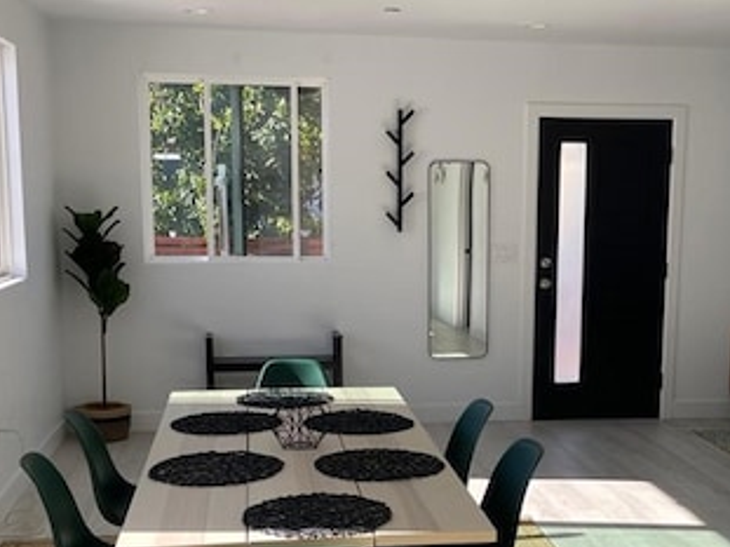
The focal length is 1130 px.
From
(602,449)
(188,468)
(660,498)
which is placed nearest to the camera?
(188,468)

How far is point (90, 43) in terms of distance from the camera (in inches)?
285

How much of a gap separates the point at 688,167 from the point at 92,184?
3902mm

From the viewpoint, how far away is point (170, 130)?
738 centimetres

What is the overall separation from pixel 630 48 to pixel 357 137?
1.89m

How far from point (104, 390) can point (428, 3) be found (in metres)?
3.20

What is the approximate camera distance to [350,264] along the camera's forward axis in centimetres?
750

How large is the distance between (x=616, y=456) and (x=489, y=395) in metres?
1.29

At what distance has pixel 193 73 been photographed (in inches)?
288

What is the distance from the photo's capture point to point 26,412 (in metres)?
6.13

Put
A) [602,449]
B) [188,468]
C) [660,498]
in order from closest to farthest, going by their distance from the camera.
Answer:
[188,468] → [660,498] → [602,449]

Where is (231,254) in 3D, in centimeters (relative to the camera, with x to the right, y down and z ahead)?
(-86, -11, 746)

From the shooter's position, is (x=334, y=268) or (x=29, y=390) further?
(x=334, y=268)

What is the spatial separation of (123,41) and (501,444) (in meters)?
3.42

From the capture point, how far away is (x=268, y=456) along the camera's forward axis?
11.4 ft

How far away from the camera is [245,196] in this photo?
747 centimetres

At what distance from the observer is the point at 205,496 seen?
3.03m

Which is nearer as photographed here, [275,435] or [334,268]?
[275,435]

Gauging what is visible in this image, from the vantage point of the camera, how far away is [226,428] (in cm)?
391

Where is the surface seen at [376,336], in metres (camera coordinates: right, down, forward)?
(0.08, 0.42, 7.55)

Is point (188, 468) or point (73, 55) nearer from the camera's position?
point (188, 468)

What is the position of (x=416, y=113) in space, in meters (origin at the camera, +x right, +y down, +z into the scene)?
(0.34, -1.03, 7.45)

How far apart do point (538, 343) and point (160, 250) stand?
8.49ft
